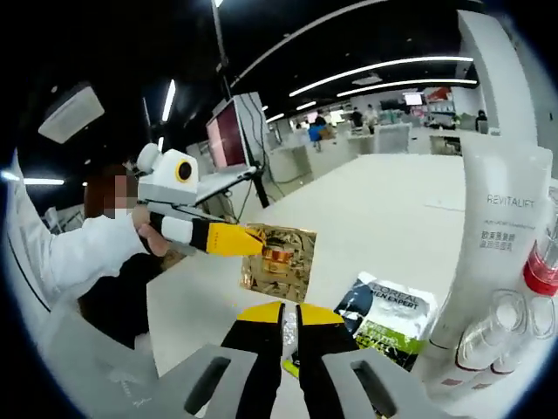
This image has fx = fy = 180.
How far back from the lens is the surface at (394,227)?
31.0cm.
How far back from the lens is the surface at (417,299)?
16.3cm.
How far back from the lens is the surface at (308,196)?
58.3cm.
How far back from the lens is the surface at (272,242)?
15.5cm.
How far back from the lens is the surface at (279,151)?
363.2cm.
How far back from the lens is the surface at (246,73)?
311.5cm.
